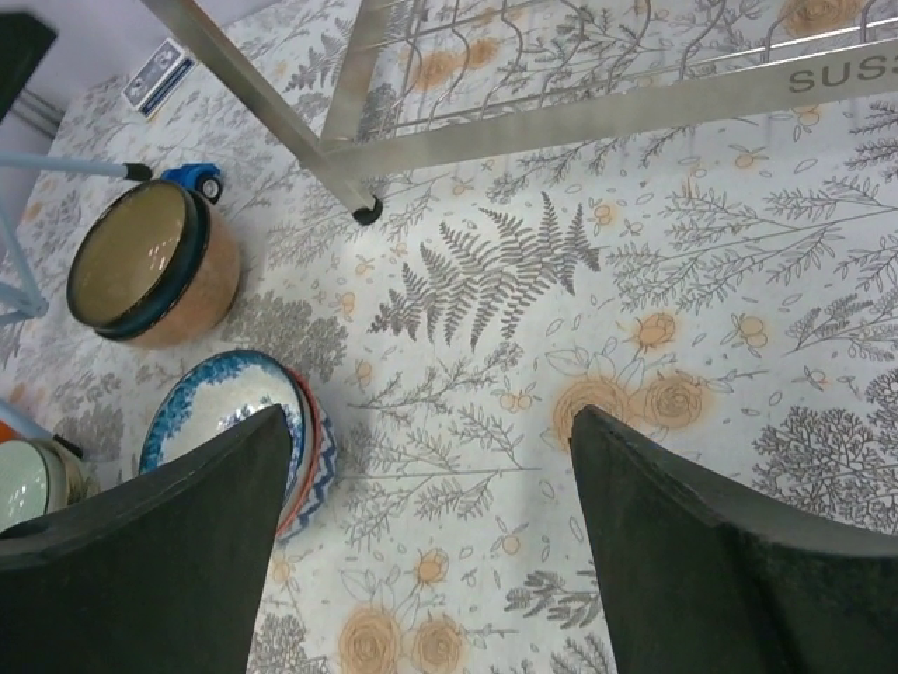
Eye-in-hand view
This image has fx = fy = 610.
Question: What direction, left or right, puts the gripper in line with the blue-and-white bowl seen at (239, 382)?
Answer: Left

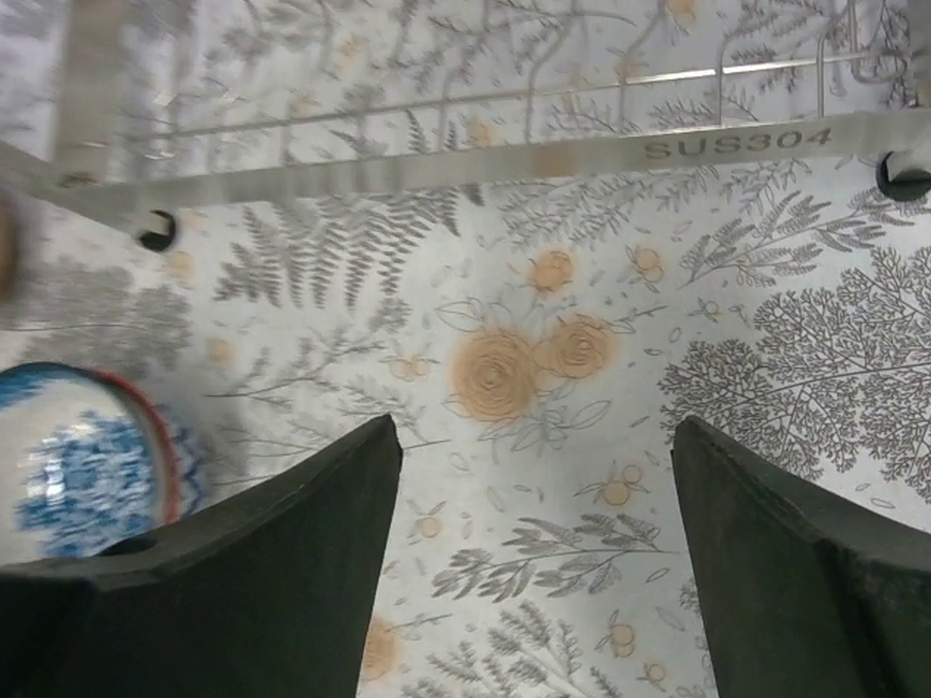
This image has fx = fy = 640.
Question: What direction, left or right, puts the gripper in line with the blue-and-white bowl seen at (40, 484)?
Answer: Left

